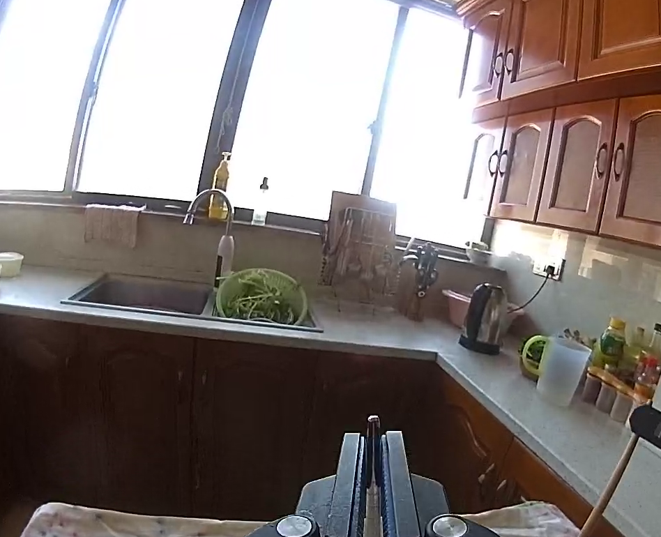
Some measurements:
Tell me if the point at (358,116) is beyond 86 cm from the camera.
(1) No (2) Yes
(2) Yes
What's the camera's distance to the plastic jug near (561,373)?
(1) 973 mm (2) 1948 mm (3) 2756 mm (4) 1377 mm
(1) 973 mm
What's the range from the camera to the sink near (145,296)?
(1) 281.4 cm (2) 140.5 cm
(2) 140.5 cm
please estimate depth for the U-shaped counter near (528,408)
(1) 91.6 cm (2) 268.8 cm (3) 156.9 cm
(1) 91.6 cm
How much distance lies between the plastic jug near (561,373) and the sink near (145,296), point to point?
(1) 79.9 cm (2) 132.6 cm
(2) 132.6 cm
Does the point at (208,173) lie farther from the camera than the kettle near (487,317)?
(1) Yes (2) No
(1) Yes
